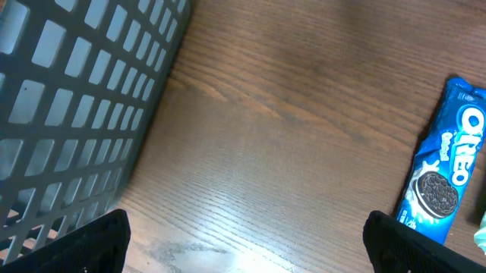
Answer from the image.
Relative to the hand, does the blue cookie pack near x=444, y=160 fall on the left or right?
Answer: Right!
Tell me whether the jaws would still fall short of the blue cookie pack near x=444, y=160 once pushed 78 millimeters along their axis. Return a boolean.
Answer: True
